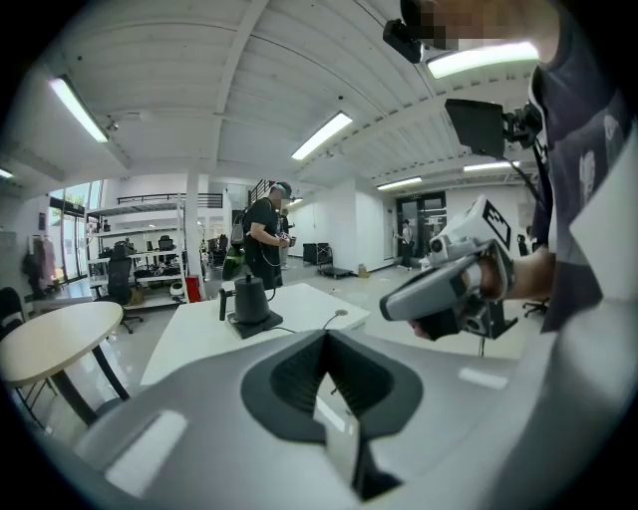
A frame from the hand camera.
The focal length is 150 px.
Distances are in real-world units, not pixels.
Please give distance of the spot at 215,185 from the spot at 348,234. about 7.27 metres
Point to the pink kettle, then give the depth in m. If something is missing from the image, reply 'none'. none
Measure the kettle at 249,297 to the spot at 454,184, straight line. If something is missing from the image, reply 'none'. about 5.43 metres
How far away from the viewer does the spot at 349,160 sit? about 3.00 metres
